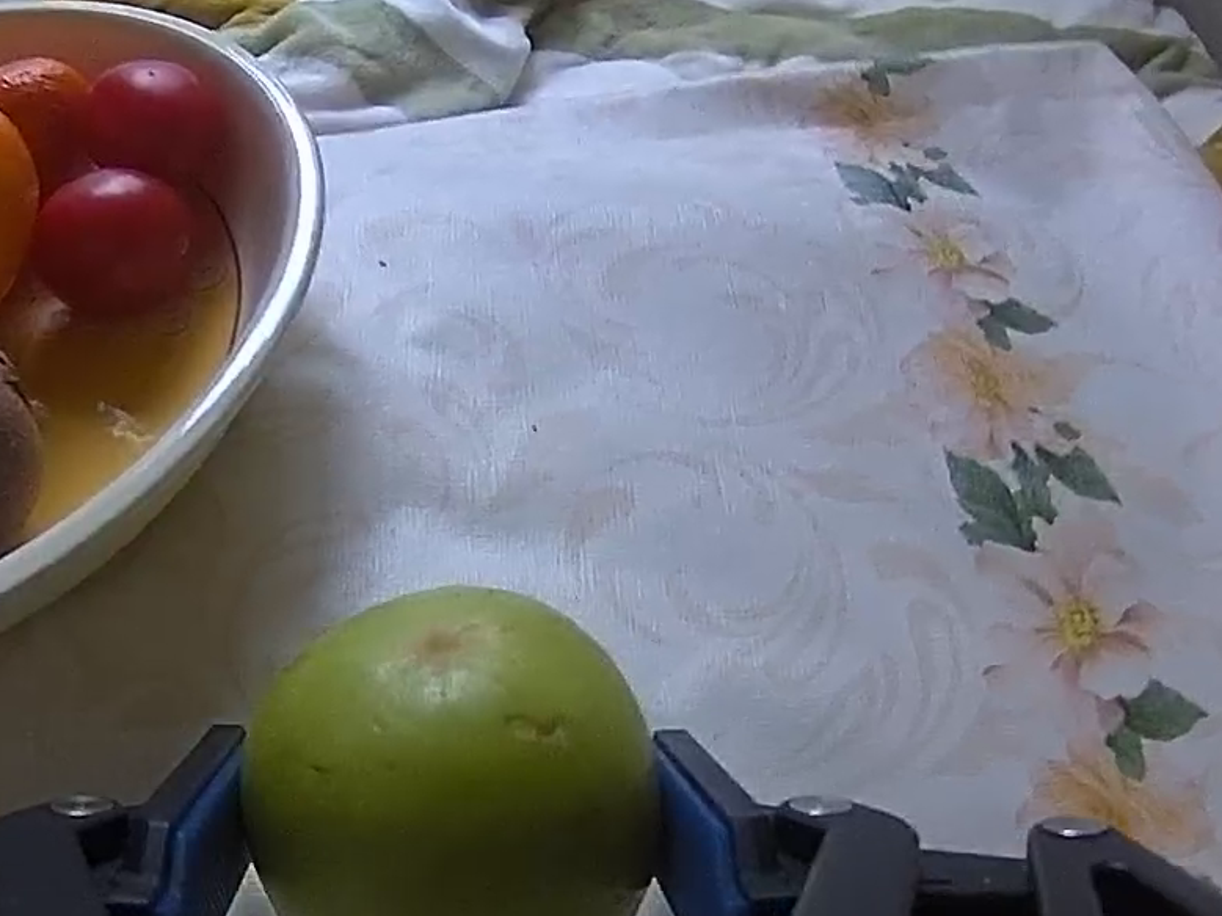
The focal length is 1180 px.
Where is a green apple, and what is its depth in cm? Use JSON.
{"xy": [446, 774], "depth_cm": 11.1}
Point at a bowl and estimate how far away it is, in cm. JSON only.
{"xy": [264, 187], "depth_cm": 22.6}
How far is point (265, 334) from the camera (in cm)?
18.7
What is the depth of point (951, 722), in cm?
17.6
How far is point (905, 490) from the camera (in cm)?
20.7
